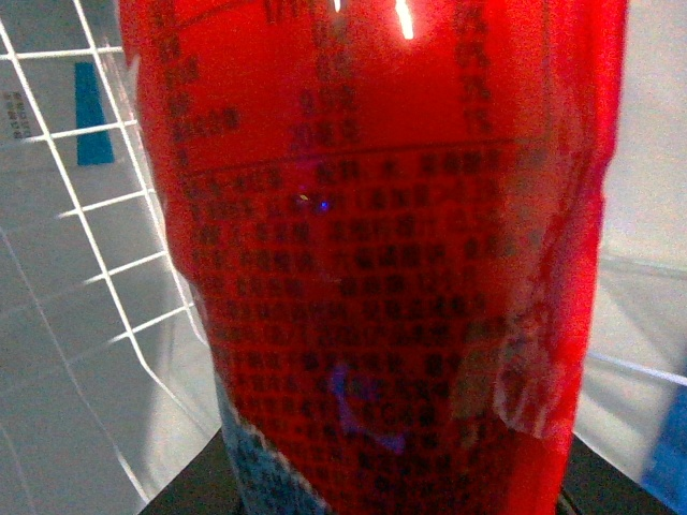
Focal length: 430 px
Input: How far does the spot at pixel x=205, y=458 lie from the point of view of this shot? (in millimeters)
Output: The spot at pixel x=205, y=458 sits about 70 mm away.
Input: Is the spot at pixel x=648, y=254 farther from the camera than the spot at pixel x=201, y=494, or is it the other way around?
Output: The spot at pixel x=648, y=254 is the more distant one.
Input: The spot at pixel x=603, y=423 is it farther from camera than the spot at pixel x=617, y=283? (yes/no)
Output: no
